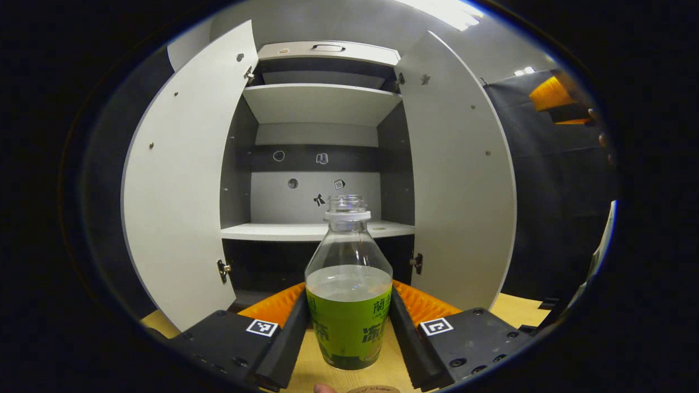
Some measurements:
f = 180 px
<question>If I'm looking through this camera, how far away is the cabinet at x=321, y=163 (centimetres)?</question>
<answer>66.3</answer>
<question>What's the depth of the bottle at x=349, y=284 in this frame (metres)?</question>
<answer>0.091</answer>
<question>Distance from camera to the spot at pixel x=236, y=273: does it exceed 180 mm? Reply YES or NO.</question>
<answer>YES</answer>
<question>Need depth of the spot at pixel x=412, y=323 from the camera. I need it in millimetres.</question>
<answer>69</answer>
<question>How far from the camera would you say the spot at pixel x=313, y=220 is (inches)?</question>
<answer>25.3</answer>
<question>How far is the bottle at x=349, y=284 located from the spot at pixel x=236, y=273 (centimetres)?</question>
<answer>42.8</answer>
